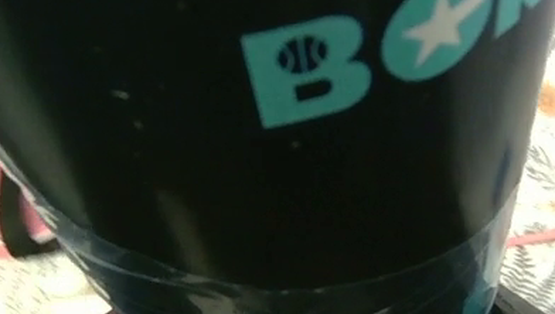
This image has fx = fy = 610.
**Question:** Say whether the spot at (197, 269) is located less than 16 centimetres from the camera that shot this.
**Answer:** Yes.

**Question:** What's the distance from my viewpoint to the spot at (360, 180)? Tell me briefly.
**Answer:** It's roughly 6.1 centimetres from the lens.

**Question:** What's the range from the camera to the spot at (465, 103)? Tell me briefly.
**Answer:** Somewhere near 6.0 centimetres.

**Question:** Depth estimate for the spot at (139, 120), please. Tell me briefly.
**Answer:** Looks like 5.4 centimetres.

